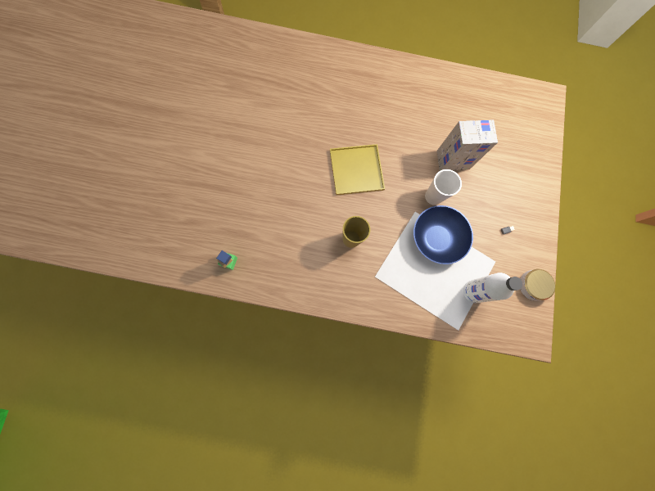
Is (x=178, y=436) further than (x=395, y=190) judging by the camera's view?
Yes

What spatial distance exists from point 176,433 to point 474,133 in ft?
5.256

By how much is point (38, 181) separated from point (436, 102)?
3.817 ft

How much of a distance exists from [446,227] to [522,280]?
24.8 cm

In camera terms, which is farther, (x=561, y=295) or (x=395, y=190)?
(x=561, y=295)

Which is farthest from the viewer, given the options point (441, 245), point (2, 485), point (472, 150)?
point (2, 485)

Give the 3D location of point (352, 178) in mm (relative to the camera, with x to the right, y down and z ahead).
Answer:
(72, -192, 1049)

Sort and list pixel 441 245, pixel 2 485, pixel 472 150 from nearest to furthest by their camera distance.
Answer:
pixel 472 150 → pixel 441 245 → pixel 2 485

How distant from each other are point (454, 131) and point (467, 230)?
266mm

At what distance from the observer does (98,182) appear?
100.9cm

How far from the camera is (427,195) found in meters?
1.025

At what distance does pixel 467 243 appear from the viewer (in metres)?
0.996

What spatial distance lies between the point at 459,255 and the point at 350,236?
11.84 inches

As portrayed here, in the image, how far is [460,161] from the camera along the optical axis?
1.018 metres

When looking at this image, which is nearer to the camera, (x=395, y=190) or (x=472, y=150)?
(x=472, y=150)

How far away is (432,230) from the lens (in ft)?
3.367

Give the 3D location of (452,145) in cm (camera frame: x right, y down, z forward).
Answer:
(33.3, -26.7, 97.4)

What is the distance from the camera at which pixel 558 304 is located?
1.754 meters

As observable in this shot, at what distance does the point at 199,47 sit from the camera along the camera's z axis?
3.660ft

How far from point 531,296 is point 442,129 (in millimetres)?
540

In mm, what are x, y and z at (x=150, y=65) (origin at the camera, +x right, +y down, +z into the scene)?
(-530, -537, 1093)

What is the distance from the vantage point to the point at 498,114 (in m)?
1.124

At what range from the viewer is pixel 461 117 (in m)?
1.114
